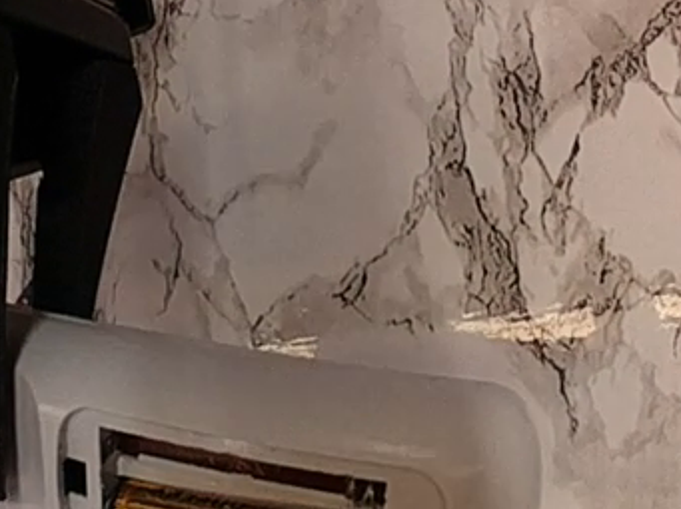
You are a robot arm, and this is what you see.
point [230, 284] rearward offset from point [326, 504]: 5.2 inches.
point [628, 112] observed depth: 7.1 inches.
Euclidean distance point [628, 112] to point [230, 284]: 5.5 inches.
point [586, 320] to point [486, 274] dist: 1.3 inches.
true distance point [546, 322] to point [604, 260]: 0.9 inches.
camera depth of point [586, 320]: 7.1 inches.
